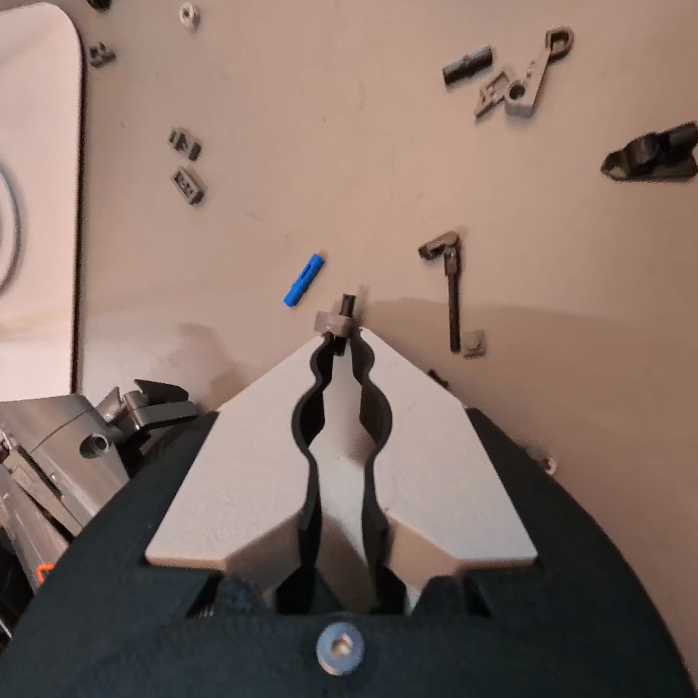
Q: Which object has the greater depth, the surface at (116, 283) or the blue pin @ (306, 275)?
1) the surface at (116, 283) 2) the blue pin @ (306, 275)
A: 1
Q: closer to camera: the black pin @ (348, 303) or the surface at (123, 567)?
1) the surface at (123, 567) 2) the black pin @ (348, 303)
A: 1
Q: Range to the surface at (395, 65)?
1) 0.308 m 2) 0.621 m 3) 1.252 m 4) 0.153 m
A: 4
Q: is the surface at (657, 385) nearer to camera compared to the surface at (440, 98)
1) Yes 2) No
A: 1
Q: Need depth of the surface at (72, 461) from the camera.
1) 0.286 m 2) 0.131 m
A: 2
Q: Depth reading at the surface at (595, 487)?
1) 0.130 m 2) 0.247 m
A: 1
